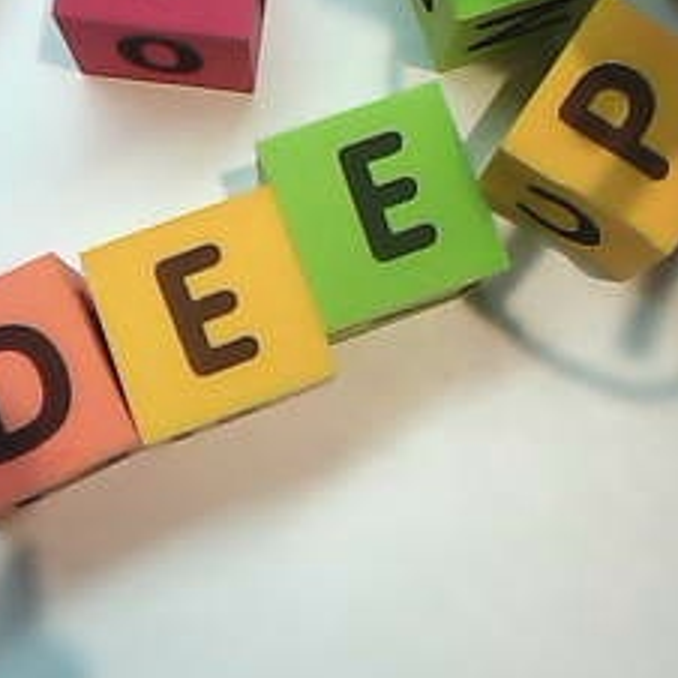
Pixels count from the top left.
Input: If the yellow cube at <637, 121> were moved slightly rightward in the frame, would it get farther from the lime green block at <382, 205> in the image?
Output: Yes.
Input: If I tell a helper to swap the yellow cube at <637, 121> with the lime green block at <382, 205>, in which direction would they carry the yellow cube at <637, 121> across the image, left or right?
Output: Left.
